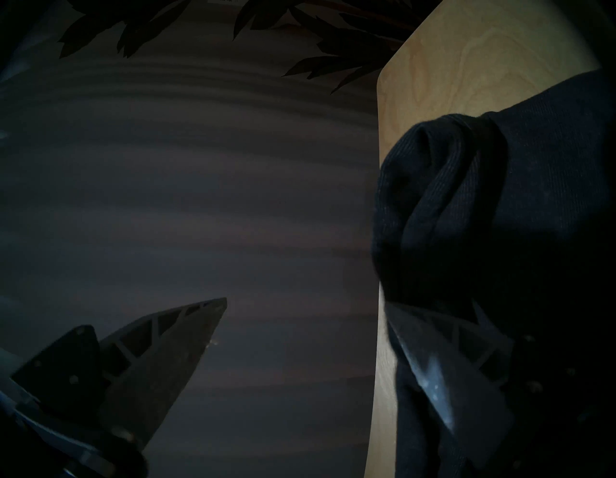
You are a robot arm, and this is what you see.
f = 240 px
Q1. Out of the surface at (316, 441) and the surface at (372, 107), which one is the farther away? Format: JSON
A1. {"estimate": "surface at (372, 107)"}

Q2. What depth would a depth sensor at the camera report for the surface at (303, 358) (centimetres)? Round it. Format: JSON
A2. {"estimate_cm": 73}

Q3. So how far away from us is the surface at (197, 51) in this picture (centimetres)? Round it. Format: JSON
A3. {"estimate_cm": 73}

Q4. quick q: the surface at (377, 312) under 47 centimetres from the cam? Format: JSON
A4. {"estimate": false}

